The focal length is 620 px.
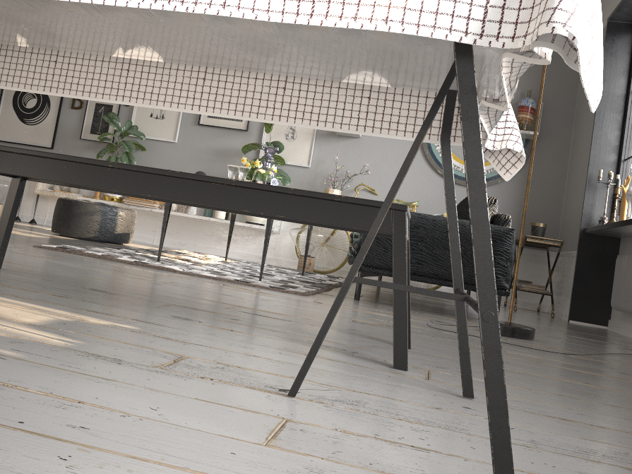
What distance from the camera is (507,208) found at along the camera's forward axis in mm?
6320

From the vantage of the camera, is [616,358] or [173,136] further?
[173,136]

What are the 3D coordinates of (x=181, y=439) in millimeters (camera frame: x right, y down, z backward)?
(-191, 287, -906)

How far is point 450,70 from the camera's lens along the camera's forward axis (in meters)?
1.22

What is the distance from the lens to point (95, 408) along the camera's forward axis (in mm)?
979

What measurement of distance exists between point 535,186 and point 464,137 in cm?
580

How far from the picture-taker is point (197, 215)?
6864 millimetres

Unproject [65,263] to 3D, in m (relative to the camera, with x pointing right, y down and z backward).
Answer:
(-1.27, 0.14, -3.16)

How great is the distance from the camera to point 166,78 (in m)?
1.75

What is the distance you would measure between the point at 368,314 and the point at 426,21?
2.40 meters

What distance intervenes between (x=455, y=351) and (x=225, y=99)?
1.26 m

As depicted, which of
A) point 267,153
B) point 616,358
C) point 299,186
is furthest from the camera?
point 299,186

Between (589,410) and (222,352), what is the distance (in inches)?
37.2

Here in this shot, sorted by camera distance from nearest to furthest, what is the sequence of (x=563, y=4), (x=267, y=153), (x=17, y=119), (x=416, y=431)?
(x=563, y=4) < (x=416, y=431) < (x=267, y=153) < (x=17, y=119)

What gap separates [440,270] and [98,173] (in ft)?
7.56

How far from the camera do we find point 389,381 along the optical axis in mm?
1582

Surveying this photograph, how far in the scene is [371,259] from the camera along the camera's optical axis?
151 inches

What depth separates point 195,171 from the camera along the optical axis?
6892mm

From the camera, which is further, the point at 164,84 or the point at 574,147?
the point at 574,147

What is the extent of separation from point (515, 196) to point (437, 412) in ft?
17.5

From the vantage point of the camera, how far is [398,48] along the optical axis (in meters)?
1.30

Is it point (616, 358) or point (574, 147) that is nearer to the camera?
point (616, 358)

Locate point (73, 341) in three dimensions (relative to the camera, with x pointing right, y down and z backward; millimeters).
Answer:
(-547, 235, -1420)
